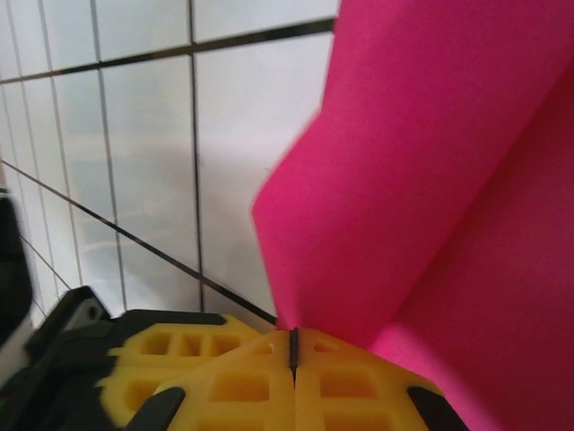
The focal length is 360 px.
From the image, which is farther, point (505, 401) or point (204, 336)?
point (204, 336)

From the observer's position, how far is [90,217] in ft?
0.89

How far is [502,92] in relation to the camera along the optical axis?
6.9 centimetres

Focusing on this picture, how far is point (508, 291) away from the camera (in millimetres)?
76

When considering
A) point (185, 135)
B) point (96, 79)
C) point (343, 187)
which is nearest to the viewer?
point (343, 187)

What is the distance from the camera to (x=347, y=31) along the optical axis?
3.49 inches

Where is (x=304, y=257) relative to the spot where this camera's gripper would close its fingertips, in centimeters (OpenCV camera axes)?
(0.3, -2.4, 0.8)

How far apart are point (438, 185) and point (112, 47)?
0.19 metres

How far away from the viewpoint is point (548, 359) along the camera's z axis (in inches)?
2.89

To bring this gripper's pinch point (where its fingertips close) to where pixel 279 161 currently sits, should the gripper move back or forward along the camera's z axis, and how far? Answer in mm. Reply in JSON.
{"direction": "forward", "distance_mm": 23}

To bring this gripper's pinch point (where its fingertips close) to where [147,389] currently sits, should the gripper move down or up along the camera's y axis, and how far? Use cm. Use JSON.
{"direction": "down", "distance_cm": 1.8}

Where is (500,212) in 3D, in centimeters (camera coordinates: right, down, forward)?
(4.5, -0.1, 7.5)

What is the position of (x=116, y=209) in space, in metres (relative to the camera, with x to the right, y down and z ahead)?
(-0.111, -0.006, 0.229)

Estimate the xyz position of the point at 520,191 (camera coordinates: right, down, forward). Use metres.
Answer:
(0.048, -0.006, 0.072)

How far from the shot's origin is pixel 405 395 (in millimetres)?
60

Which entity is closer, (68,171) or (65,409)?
(65,409)

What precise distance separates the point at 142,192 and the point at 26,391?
11.1 centimetres

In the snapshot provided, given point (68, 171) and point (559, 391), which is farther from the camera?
point (68, 171)

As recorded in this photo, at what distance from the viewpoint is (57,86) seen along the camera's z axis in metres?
0.27

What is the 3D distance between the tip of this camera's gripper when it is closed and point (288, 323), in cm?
1.5

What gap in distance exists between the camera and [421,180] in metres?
0.08

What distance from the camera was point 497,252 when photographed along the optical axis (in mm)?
77

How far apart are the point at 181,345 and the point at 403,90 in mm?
107

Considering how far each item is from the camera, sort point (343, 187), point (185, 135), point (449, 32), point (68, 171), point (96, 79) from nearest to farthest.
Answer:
point (449, 32) → point (343, 187) → point (185, 135) → point (96, 79) → point (68, 171)

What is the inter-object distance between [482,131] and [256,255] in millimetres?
88

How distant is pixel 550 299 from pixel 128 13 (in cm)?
20.0

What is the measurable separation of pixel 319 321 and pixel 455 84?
0.07m
